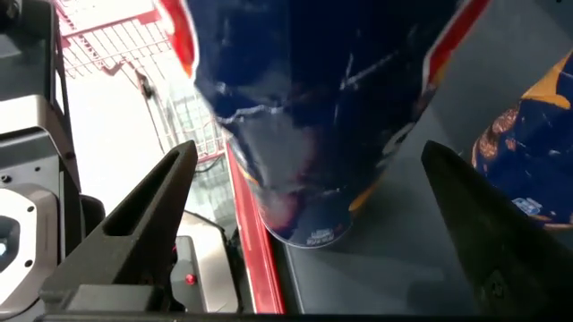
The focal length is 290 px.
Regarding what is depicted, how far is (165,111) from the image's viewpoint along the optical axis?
48.02 inches

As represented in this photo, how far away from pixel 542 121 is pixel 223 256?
88.6cm

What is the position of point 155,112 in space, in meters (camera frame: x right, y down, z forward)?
(-0.523, -0.198, 1.210)

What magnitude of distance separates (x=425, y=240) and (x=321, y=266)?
0.067 metres

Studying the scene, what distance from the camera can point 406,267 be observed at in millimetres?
176

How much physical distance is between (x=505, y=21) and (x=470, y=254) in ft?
0.982

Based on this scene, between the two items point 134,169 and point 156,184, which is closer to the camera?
point 156,184

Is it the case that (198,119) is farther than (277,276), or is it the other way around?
(198,119)

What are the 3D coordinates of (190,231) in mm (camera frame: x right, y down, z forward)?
(-293, 226, 933)

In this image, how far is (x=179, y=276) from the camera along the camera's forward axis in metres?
0.867

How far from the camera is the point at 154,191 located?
0.314ft

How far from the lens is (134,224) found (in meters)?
0.086

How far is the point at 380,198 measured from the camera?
0.647 ft

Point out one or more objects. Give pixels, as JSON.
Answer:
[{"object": "red wire cart", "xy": [133, 37]}]

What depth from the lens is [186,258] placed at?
2.922ft

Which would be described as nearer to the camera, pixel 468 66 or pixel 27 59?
pixel 468 66

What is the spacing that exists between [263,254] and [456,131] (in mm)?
174

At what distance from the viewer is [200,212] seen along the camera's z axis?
1060 millimetres
